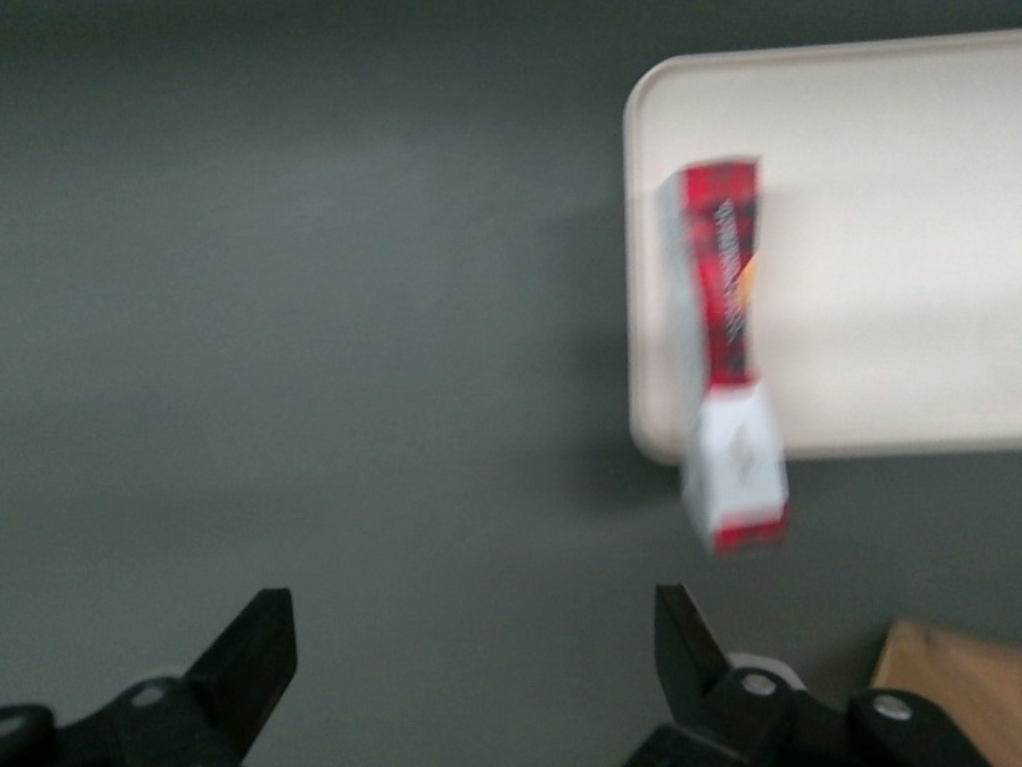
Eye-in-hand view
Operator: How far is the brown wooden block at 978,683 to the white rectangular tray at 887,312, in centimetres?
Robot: ~27.6 centimeters
